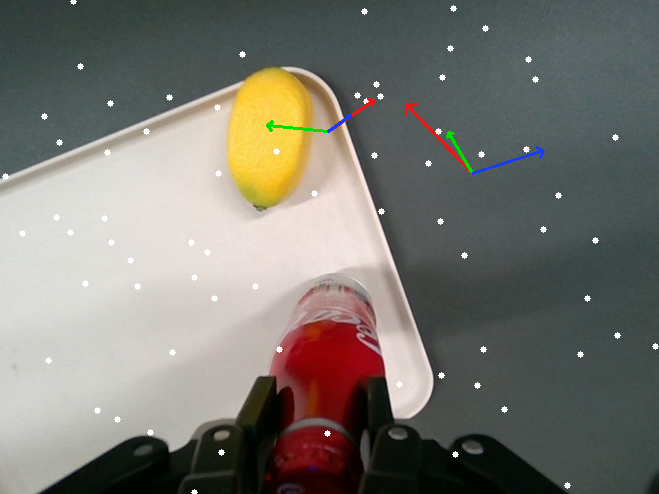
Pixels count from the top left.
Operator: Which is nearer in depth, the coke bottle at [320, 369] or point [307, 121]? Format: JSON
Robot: {"result": "coke bottle at [320, 369]"}
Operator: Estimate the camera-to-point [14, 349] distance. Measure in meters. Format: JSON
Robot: {"result_m": 0.319}
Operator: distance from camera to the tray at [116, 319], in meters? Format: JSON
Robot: {"result_m": 0.312}
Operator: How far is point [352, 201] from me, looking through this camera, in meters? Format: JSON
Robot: {"result_m": 0.291}
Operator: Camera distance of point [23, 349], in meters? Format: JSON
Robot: {"result_m": 0.318}
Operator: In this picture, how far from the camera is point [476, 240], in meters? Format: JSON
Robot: {"result_m": 0.295}
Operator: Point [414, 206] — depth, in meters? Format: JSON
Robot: {"result_m": 0.292}
